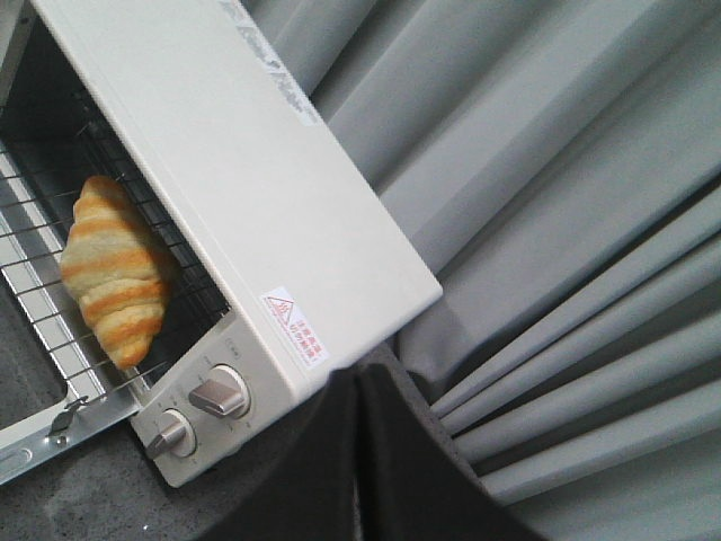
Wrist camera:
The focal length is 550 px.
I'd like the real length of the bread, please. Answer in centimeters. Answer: 10.5
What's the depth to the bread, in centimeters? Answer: 38.5
